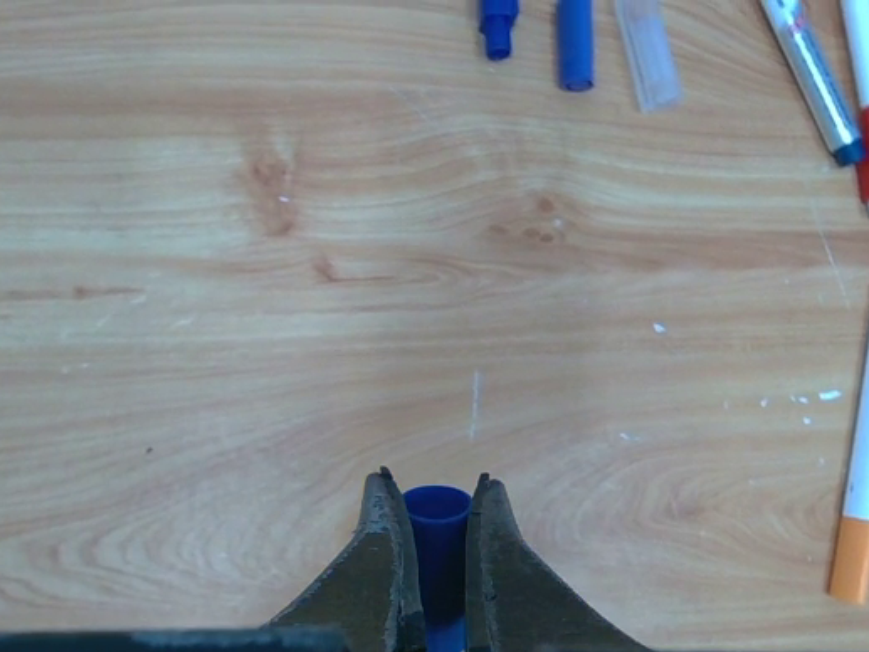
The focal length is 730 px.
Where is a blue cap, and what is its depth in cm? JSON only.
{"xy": [577, 79], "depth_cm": 24.5}
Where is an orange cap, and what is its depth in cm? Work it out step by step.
Pixel: (854, 553)
Endpoints: (846, 601), (861, 519)
Size in the image = sqrt((861 - 846)^2 + (601 - 519)^2) = 83 px
Physical size: about 2.9 cm
Distance = focal length * physical size / size in the image = 730 * 2.9 / 83 = 25.5 cm
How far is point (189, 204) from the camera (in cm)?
23.2
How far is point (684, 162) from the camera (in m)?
0.26
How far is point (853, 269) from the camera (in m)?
0.27
